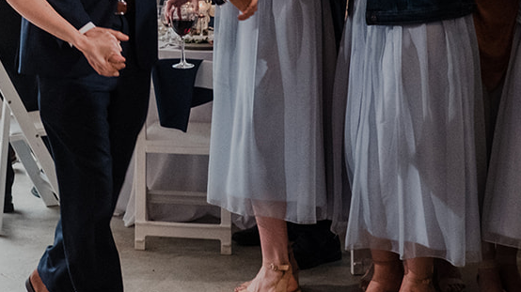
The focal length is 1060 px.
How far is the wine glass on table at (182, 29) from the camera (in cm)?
451.6
